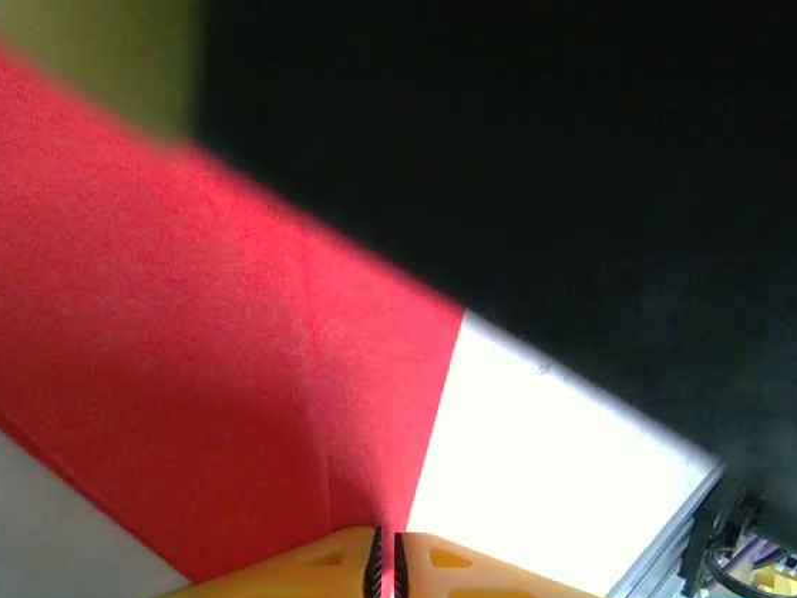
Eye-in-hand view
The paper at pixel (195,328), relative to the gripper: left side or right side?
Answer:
left
